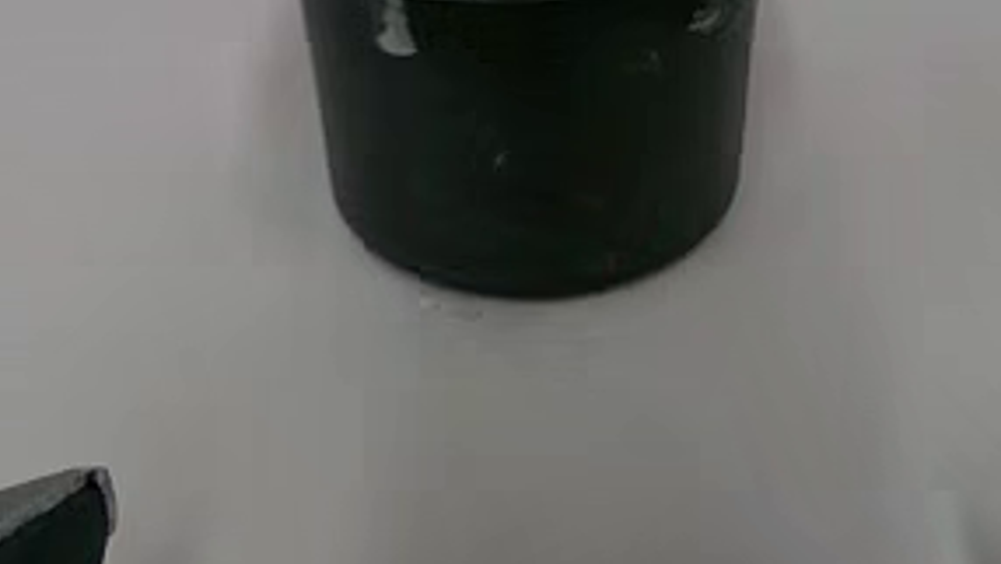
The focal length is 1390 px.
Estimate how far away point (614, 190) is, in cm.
13.9
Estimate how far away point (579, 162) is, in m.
0.135
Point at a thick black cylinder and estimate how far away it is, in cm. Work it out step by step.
Position in the image: (533, 145)
Endpoints: (328, 125), (741, 148)
Span in the image = √((741 - 328)² + (148 - 125)²) = 414 px
Real span ≈ 4.3 cm
Distance = focal length × real span / span in the image = 1390 × 4.3 / 414 = 14.4 cm
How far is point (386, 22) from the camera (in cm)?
12.5
